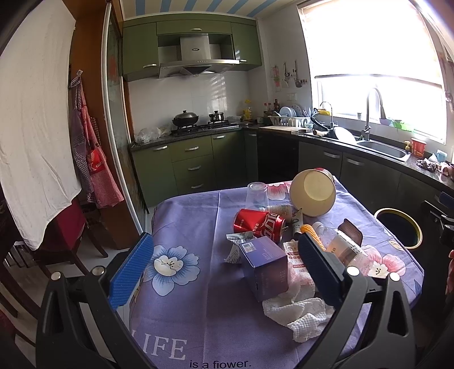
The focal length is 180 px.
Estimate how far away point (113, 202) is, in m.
1.091
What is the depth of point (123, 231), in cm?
126.4
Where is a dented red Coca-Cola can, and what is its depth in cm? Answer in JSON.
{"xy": [264, 223], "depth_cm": 36.5}
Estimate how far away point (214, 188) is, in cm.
208.1
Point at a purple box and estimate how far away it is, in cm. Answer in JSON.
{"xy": [264, 260], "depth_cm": 22.4}
